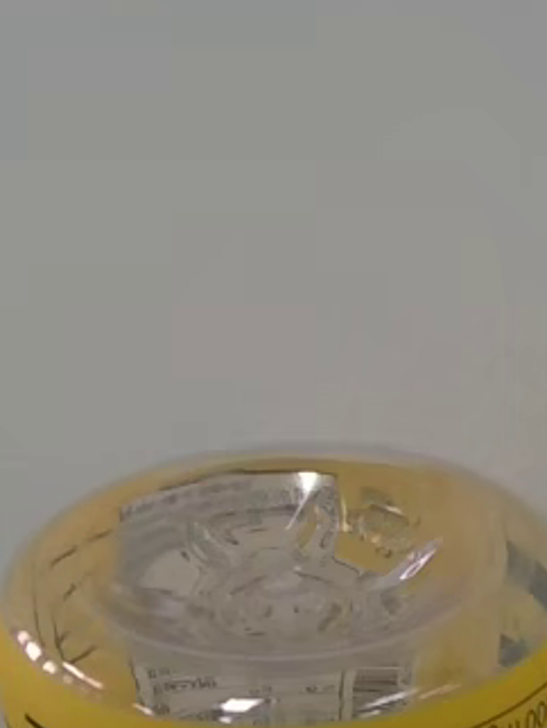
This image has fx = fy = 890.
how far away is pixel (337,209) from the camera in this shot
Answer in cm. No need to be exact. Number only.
23
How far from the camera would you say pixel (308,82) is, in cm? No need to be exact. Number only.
22
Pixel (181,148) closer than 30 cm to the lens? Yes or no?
yes
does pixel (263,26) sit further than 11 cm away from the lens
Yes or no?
yes
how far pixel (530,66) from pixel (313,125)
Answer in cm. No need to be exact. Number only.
5
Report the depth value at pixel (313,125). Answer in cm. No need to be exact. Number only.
22
